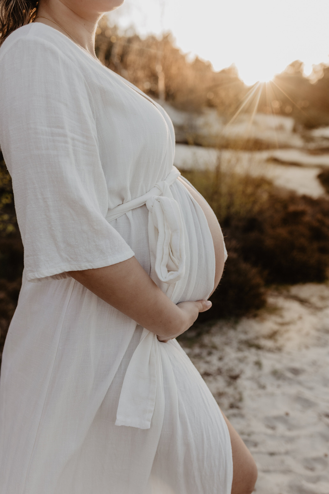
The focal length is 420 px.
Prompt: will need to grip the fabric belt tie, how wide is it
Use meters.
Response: 0.049

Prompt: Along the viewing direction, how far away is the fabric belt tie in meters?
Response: 0.765

